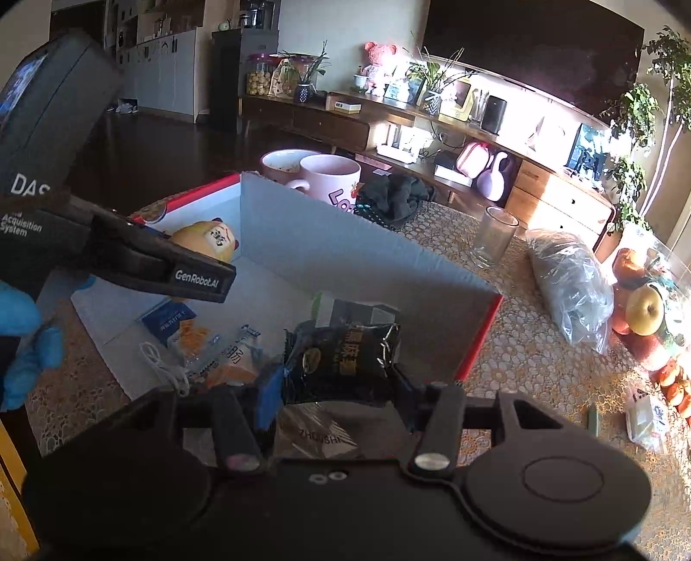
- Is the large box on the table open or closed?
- Open.
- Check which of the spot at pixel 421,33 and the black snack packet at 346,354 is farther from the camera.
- the spot at pixel 421,33
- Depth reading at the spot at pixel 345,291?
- approximately 30.2 cm
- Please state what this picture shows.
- The picture shows a black gripper holding a dark packet over a box of small items on a table in a living room.
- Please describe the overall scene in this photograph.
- A table with a floral-patterned covering holds a box containing small packaged items, with mugs, a clear glass, a plastic bag and fruit nearby. A black gripper is in the foreground, and a blue-gloved hand is visible at the left edge. In the background, there is a wooden console with plants and decorations beneath a large wall-mounted television.
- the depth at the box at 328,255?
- approximately 29.3 cm
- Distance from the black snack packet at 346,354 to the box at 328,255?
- approximately 16.9 cm
